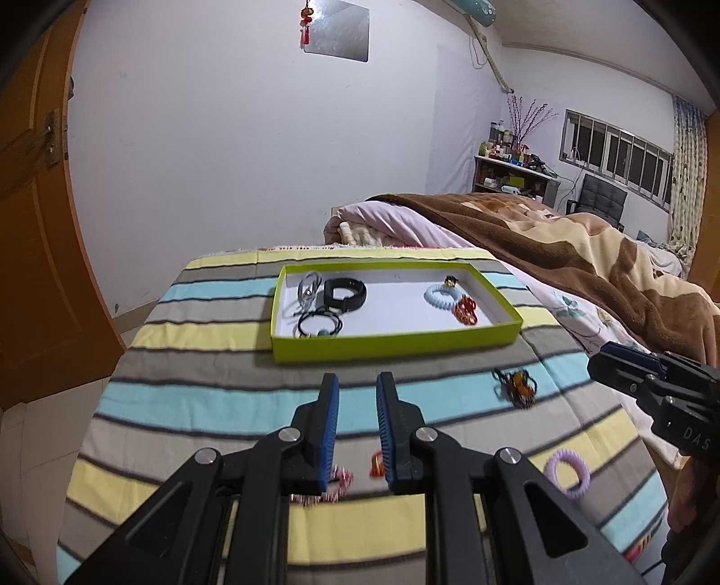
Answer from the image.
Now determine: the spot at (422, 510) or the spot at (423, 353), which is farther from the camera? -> The spot at (423, 353)
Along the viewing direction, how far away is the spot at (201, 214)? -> ~1043 millimeters
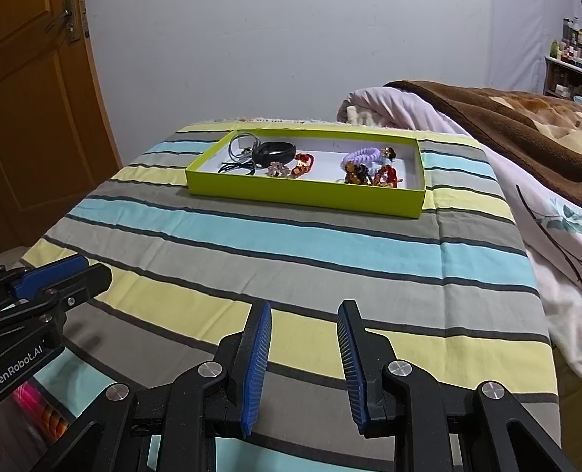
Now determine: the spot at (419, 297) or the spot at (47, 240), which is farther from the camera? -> The spot at (47, 240)
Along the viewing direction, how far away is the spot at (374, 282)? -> ~245 millimeters
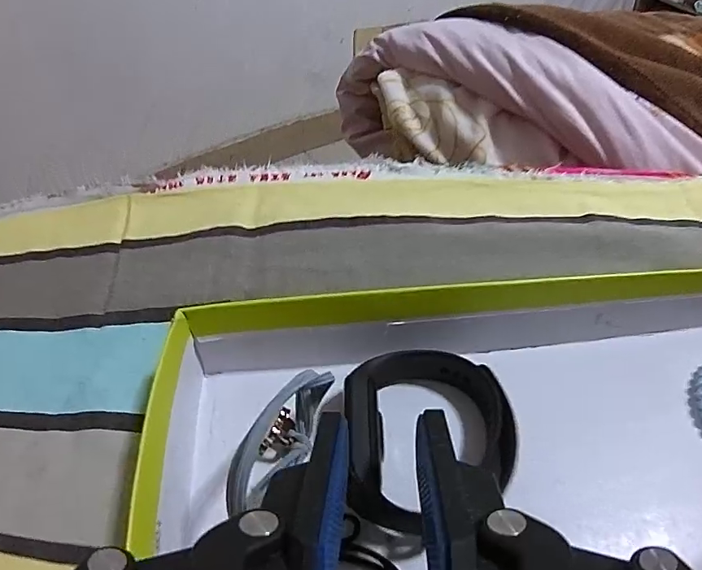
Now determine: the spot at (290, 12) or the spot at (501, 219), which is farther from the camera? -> The spot at (290, 12)
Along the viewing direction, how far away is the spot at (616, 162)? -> ~389 millimeters
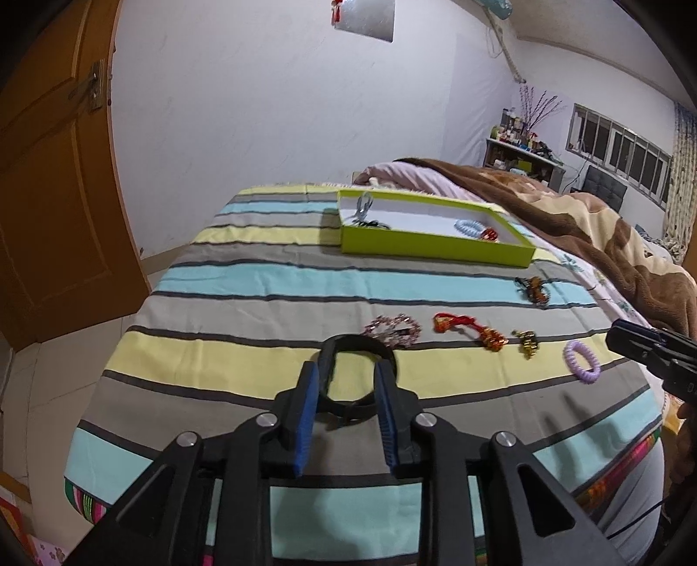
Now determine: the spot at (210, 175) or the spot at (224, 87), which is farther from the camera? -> The spot at (210, 175)
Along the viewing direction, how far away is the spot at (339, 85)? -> ~1067 millimeters
